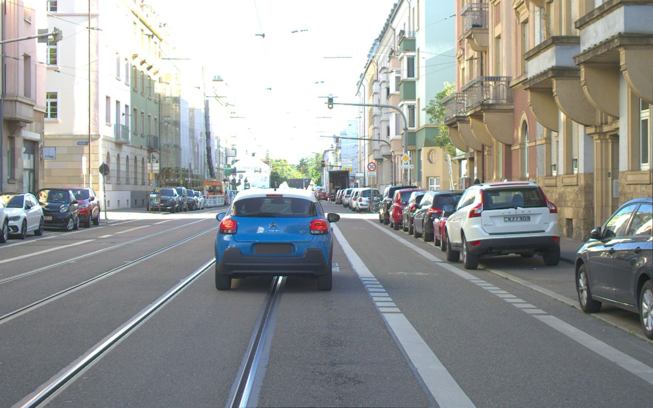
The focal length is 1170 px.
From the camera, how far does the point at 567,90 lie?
29.1 m

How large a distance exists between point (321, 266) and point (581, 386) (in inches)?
278

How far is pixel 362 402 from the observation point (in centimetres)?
830

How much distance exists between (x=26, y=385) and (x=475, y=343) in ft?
14.9

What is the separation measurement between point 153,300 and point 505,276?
756cm

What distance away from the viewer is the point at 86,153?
7159 centimetres

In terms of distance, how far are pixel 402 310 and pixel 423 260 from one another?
10.6 meters

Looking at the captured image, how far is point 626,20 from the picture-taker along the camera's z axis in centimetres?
2330

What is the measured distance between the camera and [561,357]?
1072cm

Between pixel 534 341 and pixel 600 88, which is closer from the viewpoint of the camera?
pixel 534 341

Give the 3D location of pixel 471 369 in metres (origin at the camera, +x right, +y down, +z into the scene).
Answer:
(1.25, 1.43, 9.85)

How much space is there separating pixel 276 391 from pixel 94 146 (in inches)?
2544

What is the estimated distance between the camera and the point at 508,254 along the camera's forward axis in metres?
22.6

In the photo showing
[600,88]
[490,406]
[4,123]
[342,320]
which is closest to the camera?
[490,406]

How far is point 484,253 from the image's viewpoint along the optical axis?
870 inches

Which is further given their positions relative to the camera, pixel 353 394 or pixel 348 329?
pixel 348 329

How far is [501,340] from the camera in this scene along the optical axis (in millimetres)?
11817

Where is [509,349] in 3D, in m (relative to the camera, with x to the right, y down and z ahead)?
(1.78, 1.43, 11.21)

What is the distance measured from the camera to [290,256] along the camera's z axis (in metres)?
15.9

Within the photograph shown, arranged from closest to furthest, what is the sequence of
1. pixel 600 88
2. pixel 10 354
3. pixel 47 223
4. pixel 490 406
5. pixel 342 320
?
pixel 490 406, pixel 10 354, pixel 342 320, pixel 600 88, pixel 47 223

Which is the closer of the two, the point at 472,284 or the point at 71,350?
the point at 71,350

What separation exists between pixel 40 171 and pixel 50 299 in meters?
39.8

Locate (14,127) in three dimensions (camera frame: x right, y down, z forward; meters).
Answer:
(-13.00, -3.00, 48.84)
